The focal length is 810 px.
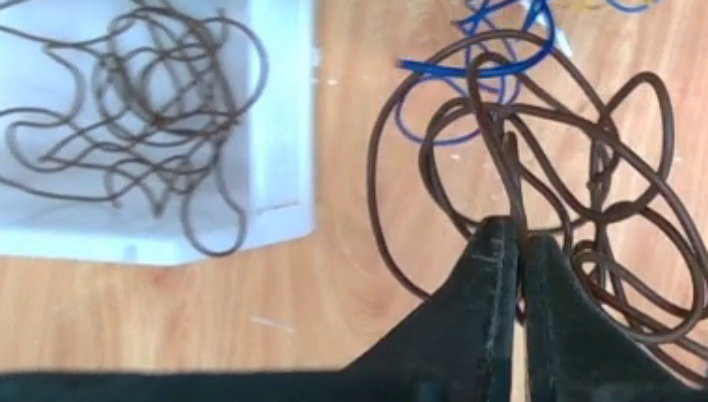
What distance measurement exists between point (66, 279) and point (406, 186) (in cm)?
17.4

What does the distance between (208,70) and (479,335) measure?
0.31 meters

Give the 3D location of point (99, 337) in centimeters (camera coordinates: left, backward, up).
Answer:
(12.1, -43.6, -6.6)

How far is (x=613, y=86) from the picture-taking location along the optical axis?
35.1 centimetres

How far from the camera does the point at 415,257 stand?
391 millimetres

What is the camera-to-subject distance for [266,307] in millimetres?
413

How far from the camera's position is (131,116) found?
0.40 meters

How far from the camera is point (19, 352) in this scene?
447mm

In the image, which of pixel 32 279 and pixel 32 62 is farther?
pixel 32 279

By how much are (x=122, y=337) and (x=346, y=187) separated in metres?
0.14

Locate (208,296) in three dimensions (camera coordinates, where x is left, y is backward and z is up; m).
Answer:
(0.067, -0.418, -0.045)

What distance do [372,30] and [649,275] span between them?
0.17 meters

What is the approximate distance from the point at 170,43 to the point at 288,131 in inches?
3.04

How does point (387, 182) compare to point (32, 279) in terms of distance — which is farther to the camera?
point (32, 279)

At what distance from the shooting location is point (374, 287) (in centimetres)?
39.9

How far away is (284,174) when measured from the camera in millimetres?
354

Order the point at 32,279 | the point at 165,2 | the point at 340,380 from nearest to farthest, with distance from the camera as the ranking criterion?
the point at 340,380 → the point at 165,2 → the point at 32,279

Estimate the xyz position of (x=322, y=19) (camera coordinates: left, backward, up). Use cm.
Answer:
(1.3, -37.4, 8.3)

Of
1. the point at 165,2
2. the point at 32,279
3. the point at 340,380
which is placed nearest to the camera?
the point at 340,380

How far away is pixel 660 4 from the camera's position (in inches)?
13.31

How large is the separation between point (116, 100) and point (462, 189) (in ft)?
0.54

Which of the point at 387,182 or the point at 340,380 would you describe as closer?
the point at 340,380

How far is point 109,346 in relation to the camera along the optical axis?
17.16 inches
